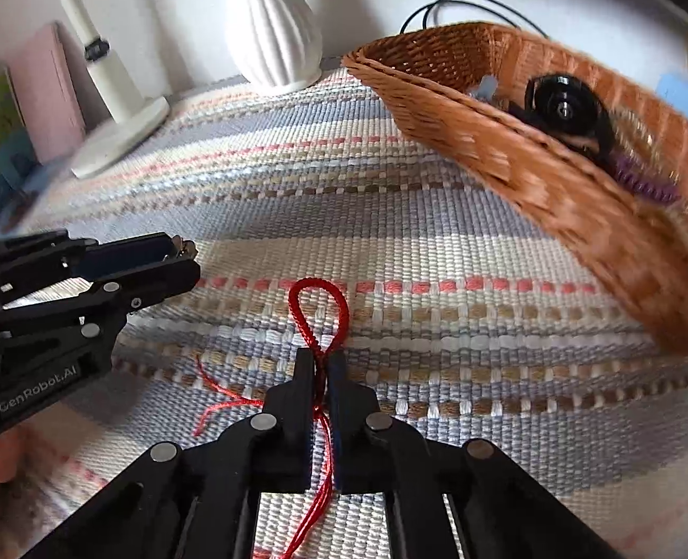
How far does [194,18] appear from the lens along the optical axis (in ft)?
0.94

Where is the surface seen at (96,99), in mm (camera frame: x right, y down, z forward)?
(-416, -309, 368)

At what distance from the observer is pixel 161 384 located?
0.14m

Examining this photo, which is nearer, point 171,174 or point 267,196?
point 267,196

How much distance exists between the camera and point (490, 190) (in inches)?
6.87

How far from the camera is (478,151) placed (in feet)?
0.50

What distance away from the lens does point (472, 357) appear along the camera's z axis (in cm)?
12.4

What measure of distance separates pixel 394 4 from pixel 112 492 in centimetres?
44.6

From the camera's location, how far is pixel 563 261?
5.54 inches

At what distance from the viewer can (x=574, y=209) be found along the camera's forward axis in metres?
0.11

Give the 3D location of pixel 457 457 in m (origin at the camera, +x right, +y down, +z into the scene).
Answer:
(0.029, 0.043, 0.068)

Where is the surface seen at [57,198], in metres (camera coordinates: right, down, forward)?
(-0.359, -0.102, 0.280)

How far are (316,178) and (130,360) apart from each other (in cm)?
15.8

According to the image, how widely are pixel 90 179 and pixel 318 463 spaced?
384mm

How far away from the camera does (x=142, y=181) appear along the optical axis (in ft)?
0.81

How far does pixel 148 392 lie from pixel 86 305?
0.204ft

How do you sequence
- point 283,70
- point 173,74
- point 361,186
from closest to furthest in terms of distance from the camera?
point 361,186
point 283,70
point 173,74

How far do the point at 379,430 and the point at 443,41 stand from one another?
27.2 cm

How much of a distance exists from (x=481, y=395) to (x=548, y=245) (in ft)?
0.29

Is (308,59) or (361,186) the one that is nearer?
(361,186)

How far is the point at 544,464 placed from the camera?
0.09 meters

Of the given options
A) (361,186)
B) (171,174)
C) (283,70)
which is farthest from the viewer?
(283,70)
